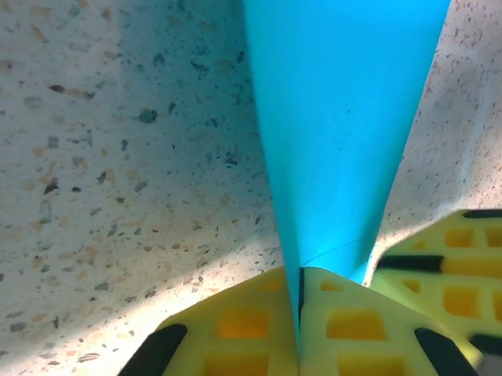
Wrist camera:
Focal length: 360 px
Which way should I jog the tool to line it up with the teal paper at (347, 7), left or right? right
How far does the TCP still need to travel forward to reach the level of the teal paper at (347, 7)? Report lengths in centimeters. A rough figure will do. Digits only. 4
